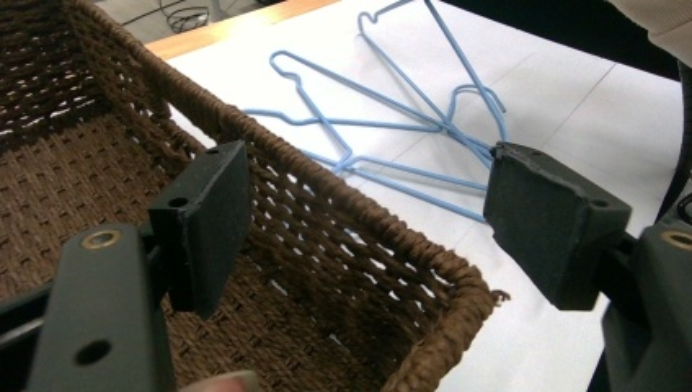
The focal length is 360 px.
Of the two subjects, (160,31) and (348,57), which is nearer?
(348,57)

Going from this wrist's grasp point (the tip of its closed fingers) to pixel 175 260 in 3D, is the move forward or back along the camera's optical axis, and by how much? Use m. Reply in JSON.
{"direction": "back", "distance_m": 0.030}

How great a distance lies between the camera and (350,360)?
20.4cm

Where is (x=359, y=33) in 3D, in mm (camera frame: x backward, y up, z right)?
(-501, 231, 20)

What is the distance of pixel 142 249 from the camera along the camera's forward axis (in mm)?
70

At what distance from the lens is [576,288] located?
82mm

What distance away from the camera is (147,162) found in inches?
11.74

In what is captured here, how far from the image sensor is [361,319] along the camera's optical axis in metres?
0.174

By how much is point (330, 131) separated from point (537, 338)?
0.243 meters

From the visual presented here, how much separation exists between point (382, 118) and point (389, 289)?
10.03 inches

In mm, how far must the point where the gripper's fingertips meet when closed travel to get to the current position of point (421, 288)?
51

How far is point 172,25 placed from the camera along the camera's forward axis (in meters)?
1.870

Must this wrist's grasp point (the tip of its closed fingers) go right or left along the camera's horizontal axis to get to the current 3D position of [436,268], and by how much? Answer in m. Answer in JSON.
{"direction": "right", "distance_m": 0.026}

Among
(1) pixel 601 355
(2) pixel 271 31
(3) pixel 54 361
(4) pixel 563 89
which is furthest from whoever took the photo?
(2) pixel 271 31

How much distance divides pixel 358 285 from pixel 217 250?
0.285 ft

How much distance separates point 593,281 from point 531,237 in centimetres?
1.7

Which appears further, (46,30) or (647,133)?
(647,133)

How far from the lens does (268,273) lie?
0.778 feet

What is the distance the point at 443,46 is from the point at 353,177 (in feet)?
0.967

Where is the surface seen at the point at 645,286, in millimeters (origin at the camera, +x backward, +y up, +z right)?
(-65, -17, 55)

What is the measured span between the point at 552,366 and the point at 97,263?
0.797 ft

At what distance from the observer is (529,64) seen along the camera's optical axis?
0.471m

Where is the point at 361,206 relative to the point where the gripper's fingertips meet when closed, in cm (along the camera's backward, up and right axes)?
(-2.6, -0.9, 0.1)

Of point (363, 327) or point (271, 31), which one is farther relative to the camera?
point (271, 31)

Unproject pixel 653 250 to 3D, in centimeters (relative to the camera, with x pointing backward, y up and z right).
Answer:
(-6.7, -1.0, 5.8)

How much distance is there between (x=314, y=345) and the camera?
0.209 meters

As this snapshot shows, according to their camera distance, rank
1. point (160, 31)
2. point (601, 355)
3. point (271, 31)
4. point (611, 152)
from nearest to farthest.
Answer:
point (601, 355)
point (611, 152)
point (271, 31)
point (160, 31)
